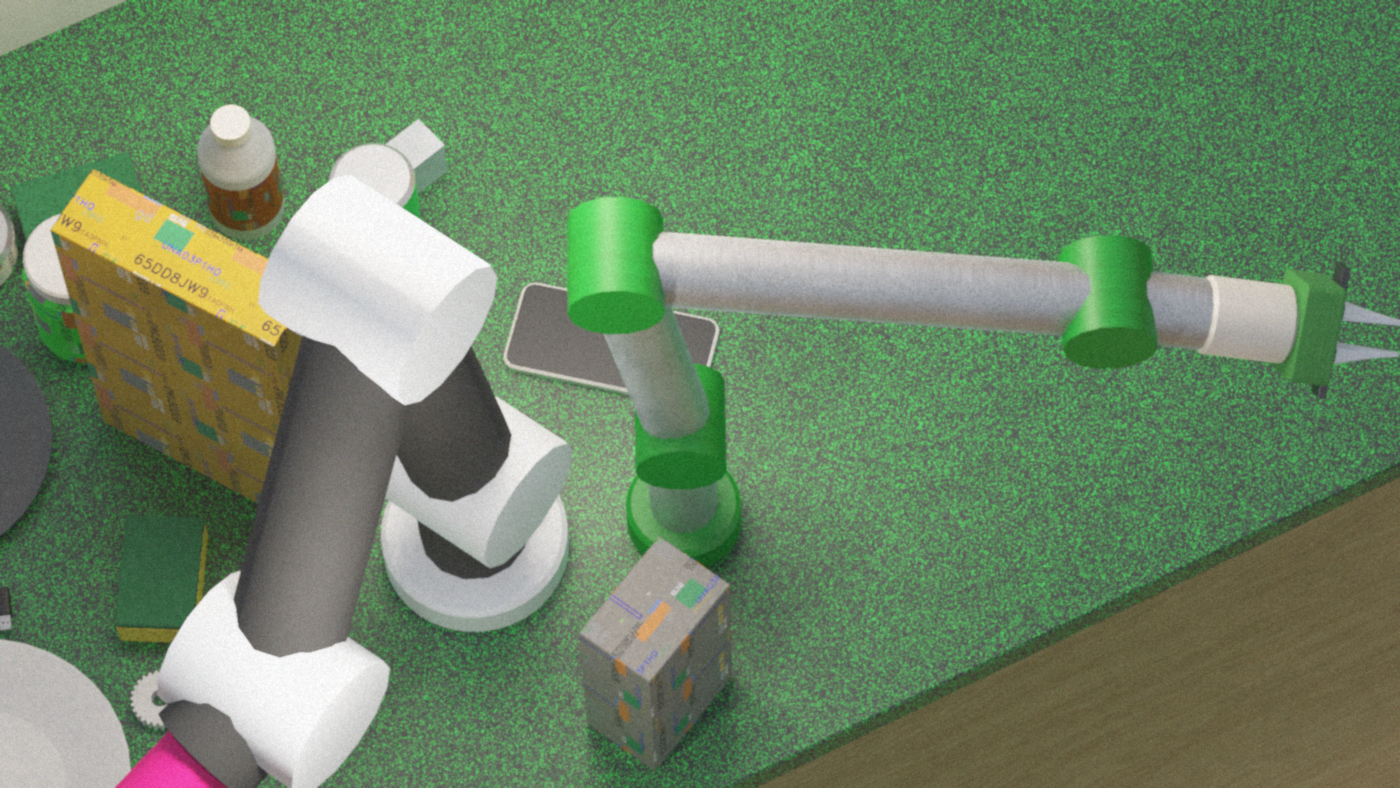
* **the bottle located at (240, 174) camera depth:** 387 centimeters.
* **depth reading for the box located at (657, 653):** 361 centimeters.
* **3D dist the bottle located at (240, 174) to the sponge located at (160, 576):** 32 centimeters.
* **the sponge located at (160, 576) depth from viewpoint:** 380 centimeters.
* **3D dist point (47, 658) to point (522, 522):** 39 centimeters.
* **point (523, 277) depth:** 394 centimeters.
